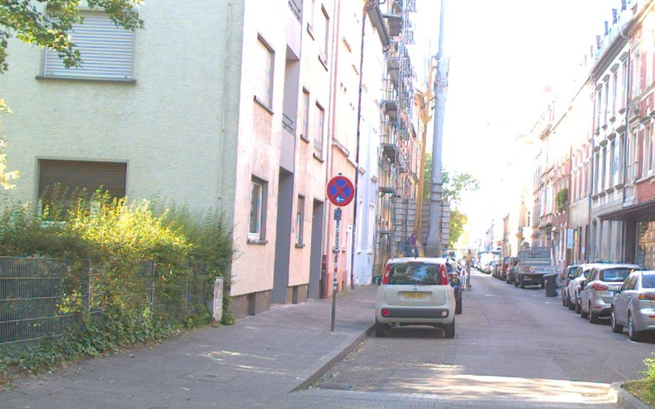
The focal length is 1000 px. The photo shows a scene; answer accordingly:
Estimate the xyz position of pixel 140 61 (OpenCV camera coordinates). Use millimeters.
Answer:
(-3522, -2593, 19507)

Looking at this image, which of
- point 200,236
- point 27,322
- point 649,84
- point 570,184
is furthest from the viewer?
point 570,184

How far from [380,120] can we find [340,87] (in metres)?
15.7

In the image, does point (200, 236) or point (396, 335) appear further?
point (396, 335)

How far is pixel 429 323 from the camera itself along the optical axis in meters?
20.4

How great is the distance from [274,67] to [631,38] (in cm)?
2847

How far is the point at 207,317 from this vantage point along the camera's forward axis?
17.4 metres

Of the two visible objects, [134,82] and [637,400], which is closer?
[637,400]

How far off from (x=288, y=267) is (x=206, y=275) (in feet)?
27.1

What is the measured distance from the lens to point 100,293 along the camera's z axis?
496 inches

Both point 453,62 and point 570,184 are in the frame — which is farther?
point 570,184

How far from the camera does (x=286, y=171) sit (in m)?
25.4

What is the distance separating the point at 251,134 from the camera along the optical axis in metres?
20.1

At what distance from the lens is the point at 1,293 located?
9.97 metres

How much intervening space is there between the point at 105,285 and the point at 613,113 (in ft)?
139

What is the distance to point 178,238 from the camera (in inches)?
606

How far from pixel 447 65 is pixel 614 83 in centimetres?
870

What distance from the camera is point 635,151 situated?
44470 millimetres

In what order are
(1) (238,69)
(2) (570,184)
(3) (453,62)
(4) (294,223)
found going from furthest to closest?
1. (2) (570,184)
2. (3) (453,62)
3. (4) (294,223)
4. (1) (238,69)

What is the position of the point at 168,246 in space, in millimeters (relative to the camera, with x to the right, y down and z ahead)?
(-2326, 583, 14981)

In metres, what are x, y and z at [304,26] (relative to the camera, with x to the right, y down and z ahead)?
(-0.58, -4.43, 26.44)

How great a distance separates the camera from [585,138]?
63.0 m

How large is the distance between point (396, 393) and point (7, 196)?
1078 cm
